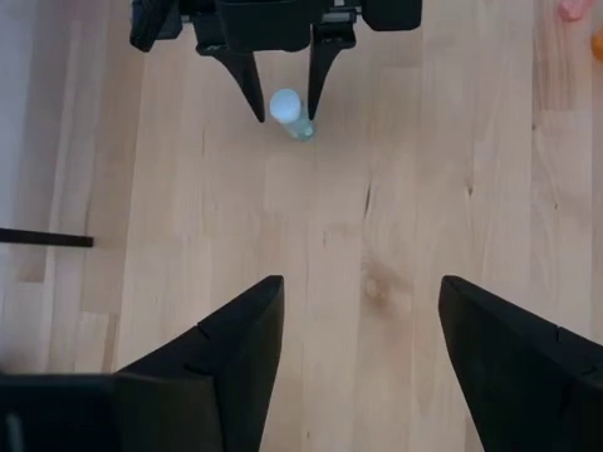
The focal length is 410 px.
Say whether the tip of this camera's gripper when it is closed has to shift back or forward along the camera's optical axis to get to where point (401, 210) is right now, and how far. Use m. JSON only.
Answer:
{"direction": "forward", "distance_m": 0.248}

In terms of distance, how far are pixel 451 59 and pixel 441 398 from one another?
29.7 cm

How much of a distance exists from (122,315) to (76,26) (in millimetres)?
320

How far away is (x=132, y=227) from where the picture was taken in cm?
42.0

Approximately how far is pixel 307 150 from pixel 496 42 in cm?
19.4

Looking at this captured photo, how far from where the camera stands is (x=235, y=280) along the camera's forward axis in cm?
38.8

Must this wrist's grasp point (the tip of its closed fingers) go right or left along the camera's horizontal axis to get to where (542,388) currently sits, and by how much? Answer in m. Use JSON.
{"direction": "right", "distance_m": 0.022}

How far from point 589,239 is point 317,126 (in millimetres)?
253

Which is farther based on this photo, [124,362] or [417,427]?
[124,362]

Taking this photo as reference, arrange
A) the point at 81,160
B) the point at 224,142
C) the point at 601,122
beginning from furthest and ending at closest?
the point at 81,160, the point at 224,142, the point at 601,122

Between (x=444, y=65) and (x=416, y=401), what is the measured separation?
29.6 centimetres

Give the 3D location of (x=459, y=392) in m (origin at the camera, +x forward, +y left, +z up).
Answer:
(0.330, -0.132, -0.139)

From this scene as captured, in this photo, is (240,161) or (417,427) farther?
(240,161)

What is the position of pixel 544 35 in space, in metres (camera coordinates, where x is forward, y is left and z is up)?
(0.341, -0.212, 0.166)

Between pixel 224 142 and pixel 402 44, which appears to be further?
pixel 224 142

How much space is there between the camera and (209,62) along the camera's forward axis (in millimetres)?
417

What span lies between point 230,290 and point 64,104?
10.95 inches

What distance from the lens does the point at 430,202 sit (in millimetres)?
351

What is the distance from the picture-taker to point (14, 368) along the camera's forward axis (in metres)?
0.438

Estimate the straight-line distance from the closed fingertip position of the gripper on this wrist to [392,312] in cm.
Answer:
25.6

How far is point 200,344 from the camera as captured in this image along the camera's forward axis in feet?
0.230

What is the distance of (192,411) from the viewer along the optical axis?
0.188 ft

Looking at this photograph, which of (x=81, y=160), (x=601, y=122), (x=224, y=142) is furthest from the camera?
(x=81, y=160)

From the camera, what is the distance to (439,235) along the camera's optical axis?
347mm

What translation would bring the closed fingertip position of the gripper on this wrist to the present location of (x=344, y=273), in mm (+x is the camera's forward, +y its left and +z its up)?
(255, -23, -22)

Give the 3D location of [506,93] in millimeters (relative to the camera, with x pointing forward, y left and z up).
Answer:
(344, -179, 116)

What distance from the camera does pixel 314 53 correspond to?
0.920 ft
